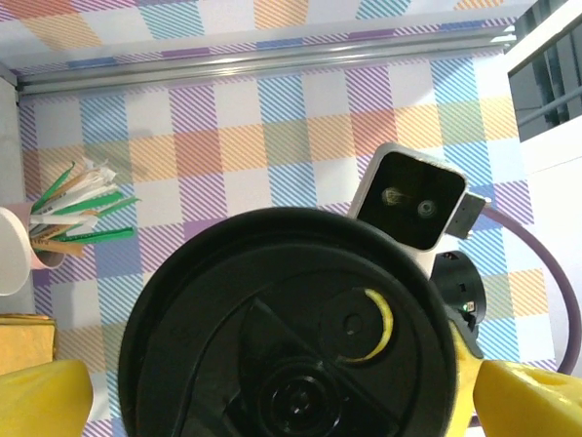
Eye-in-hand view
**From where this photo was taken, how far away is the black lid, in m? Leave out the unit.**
0.086

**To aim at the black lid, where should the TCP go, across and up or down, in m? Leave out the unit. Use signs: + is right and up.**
[-0.005, 0.009]

